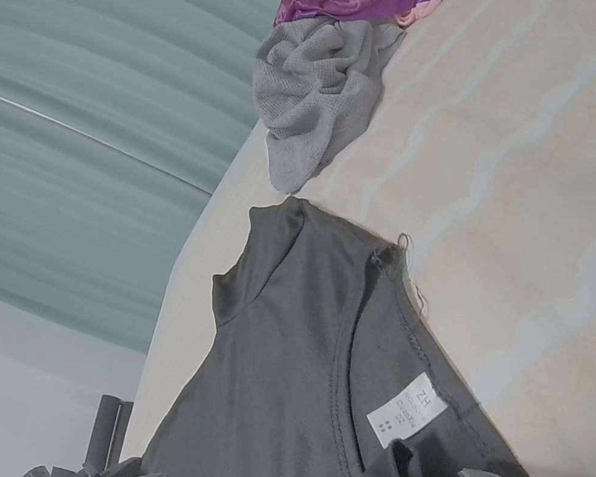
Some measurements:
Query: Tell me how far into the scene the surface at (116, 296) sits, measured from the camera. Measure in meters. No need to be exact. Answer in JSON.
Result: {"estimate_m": 2.16}
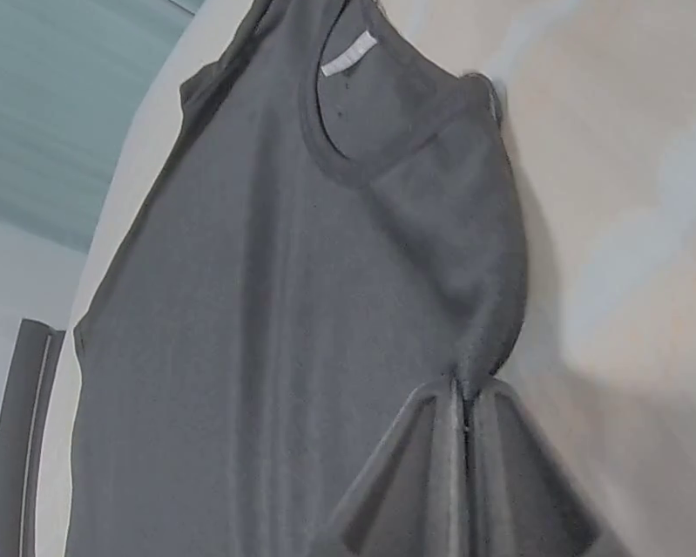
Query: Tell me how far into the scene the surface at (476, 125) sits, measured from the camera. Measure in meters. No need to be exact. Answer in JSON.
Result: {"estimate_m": 0.13}
